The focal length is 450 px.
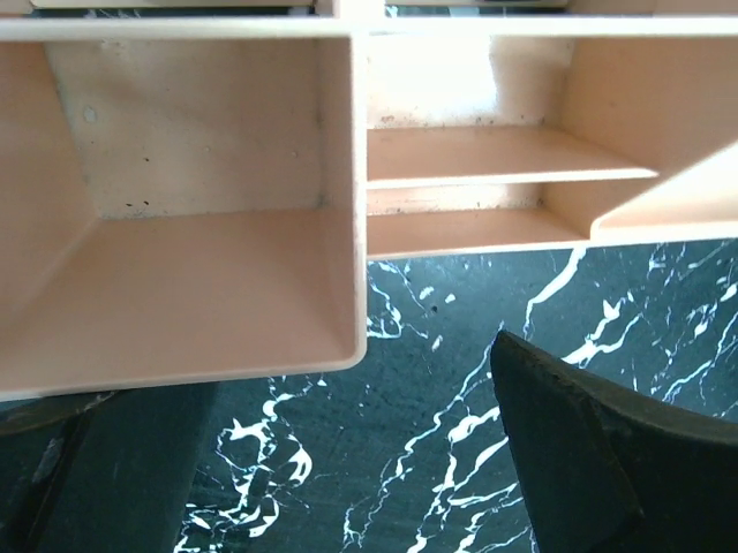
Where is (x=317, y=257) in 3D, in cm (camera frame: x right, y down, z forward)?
(-1.2, -0.6, 12.9)

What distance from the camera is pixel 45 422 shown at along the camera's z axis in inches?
2.78

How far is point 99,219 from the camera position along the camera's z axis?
15.2cm

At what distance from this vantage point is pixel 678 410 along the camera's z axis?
82 mm

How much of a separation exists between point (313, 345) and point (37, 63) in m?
0.115

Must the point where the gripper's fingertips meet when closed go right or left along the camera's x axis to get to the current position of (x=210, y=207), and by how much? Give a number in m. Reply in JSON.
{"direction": "left", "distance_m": 0.050}

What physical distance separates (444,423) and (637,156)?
0.160 meters

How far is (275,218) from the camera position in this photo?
15.3 cm

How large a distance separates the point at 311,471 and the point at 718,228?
210 millimetres

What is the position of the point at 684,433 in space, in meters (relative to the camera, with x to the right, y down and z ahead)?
(0.047, 0.022, 0.064)

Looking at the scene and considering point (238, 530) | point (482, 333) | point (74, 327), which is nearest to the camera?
point (74, 327)

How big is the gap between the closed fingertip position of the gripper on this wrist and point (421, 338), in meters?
0.065

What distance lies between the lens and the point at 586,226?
0.485ft

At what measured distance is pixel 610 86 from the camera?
0.438 ft

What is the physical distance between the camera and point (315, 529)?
268 millimetres

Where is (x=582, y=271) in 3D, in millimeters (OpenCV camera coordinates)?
(99, -4, 200)

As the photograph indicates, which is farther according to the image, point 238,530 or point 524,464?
point 238,530

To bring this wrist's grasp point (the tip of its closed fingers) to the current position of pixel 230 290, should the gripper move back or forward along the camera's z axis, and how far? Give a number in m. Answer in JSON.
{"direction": "back", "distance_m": 0.035}

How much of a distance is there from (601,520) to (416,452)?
6.84 inches

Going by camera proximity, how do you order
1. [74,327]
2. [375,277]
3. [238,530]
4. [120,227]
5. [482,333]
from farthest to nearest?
[238,530] → [482,333] → [375,277] → [120,227] → [74,327]

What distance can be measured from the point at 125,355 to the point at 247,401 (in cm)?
12.5

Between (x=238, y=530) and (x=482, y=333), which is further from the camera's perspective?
(x=238, y=530)

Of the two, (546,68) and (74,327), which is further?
(546,68)

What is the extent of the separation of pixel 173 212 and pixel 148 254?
0.030 metres

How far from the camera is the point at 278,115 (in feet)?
0.479

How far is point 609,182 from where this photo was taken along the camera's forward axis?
0.448ft

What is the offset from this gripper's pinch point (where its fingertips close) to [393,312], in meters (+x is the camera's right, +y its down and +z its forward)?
(0.016, -0.004, 0.048)
